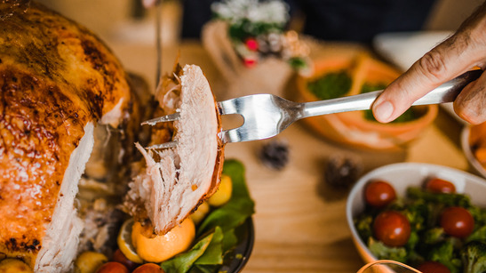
Camera distance of the broccoli floret at (474, 263)? Roughly is fine. -> ~0.39 m.
Which has the larger distance to the camera, the floral arrangement or the slice of white meat at (182, 161)? -> The floral arrangement.
I want to know how far the lemon wedge at (128, 242) is from the floral arrangement at (260, 28). Roughly is fine. -> ~0.31 m.
Find the distance between the lemon wedge at (128, 242) and the camera. Roughly is fine. -> ~0.39 m.
Need the camera-distance difference: pixel (199, 9) minus pixel (105, 212). Roughly is fine. -> ~0.38 m.
